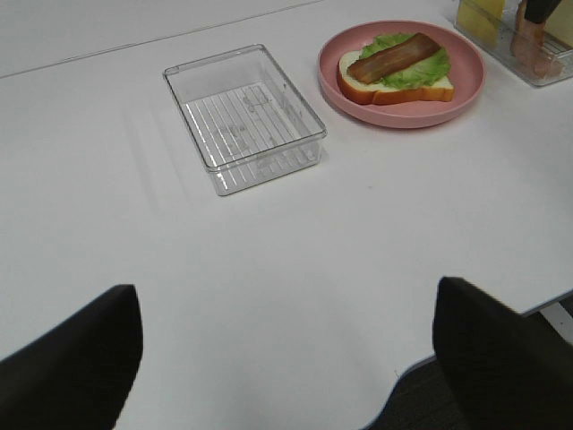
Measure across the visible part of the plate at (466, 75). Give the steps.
Physical size: about 20.3 cm
Opposite edges: (319, 74), (485, 74)
Apparent size = 485 - 319 = 166 px
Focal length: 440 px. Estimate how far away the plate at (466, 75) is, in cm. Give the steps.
Distance = focal length * physical size / apparent size = 440 * 20.3 / 166 = 53.8 cm
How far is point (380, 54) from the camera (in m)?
0.567
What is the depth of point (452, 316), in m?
0.109
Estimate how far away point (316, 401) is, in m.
0.332
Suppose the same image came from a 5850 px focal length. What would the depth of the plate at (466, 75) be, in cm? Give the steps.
Distance = focal length * physical size / apparent size = 5850 * 20.3 / 166 = 715.4 cm
